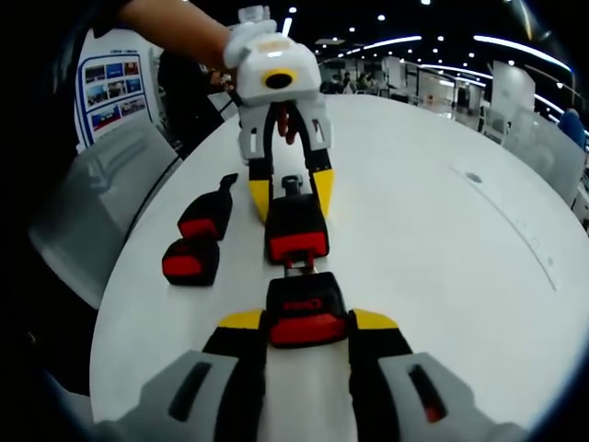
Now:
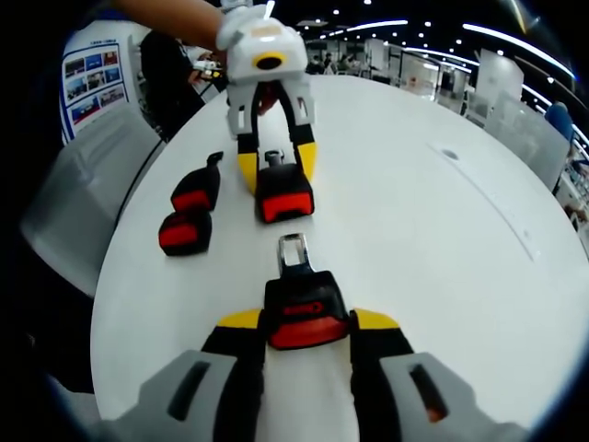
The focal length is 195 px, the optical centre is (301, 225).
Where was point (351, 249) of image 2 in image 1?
[365, 291]
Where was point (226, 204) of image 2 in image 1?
[236, 233]
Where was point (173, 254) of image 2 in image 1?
[177, 283]
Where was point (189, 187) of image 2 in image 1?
[197, 213]
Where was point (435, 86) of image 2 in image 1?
[452, 103]
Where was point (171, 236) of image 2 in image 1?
[175, 265]
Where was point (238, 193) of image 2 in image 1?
[249, 221]
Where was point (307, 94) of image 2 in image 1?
[323, 116]
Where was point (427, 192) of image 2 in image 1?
[449, 223]
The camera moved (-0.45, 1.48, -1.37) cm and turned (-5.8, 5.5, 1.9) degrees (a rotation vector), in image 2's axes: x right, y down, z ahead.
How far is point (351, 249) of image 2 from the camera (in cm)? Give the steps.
Match in image 1: (365, 291)
Lens distortion: too large to triangulate
Depth by eye ~ 16.0 cm
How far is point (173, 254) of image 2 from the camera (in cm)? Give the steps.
Match in image 1: (177, 283)
Lens distortion: too large to triangulate
Depth by eye ~ 15.6 cm
